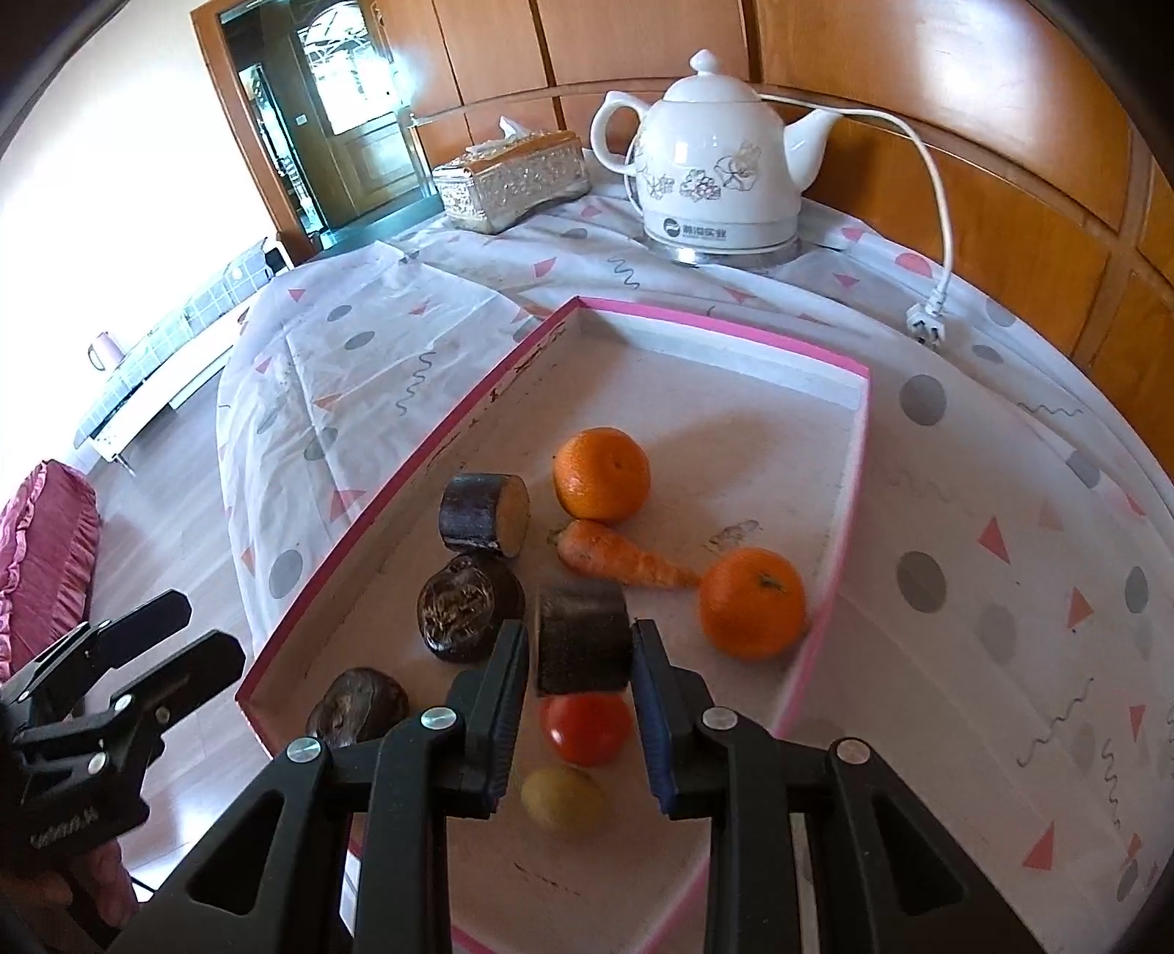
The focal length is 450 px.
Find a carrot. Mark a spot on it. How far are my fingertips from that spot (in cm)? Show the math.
Where the fingertips would meet: pixel (581, 636), depth ≈ 12.9 cm
Carrot: pixel (593, 548), depth ≈ 17.3 cm
Forward = object depth - fingertip depth = 17.3 - 12.9 = 4.4 cm
Right of the fingertips ≈ 0.5 cm
Down from the fingertips ≈ -2.2 cm
Straight-line distance = √(forward² + right² + down²) = √(4.4² + 0.5² + (-2.2)²) = 4.9 cm
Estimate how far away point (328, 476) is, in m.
0.257
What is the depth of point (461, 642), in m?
0.158
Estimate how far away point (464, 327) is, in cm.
32.9
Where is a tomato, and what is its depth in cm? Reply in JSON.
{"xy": [588, 726], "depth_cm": 13.2}
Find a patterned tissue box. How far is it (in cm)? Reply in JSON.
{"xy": [503, 180], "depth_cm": 42.3}
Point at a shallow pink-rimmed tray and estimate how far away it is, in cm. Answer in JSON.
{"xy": [748, 422], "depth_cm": 22.0}
